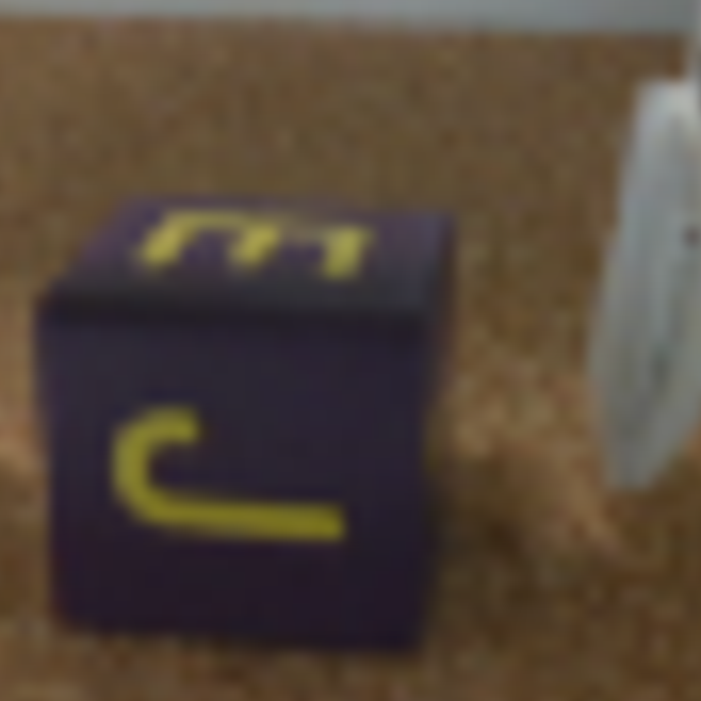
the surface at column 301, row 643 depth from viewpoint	0.16 m
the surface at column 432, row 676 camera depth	0.16 m
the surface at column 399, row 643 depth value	0.16 m
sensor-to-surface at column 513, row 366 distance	0.22 m
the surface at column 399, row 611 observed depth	0.16 m
